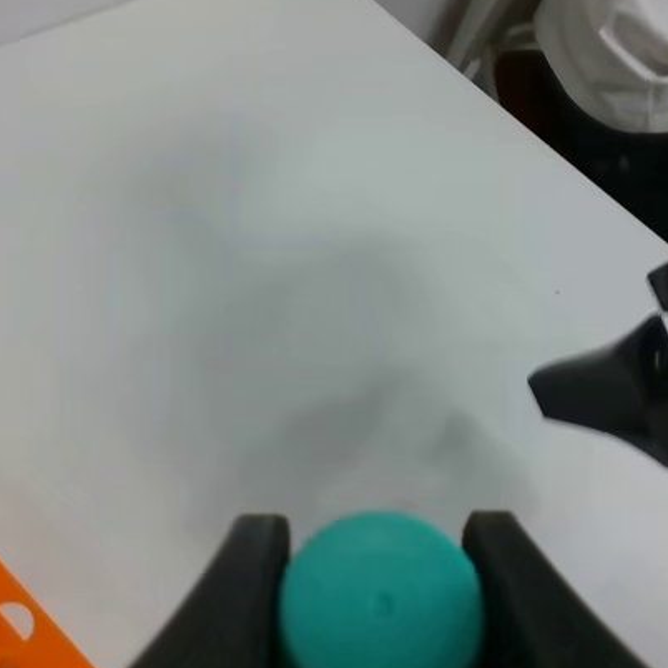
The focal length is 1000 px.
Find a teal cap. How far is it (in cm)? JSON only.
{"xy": [381, 600], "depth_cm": 9.7}
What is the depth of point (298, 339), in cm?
48.0
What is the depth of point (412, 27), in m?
0.840
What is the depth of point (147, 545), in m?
0.399
